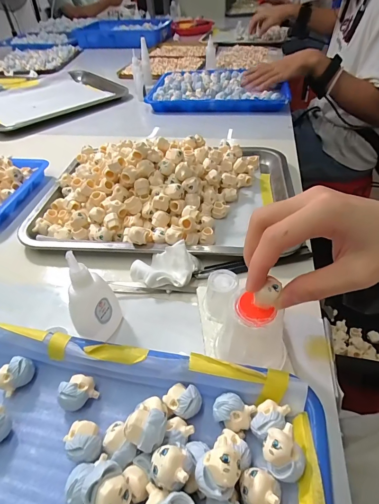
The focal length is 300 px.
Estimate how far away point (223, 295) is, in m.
0.27
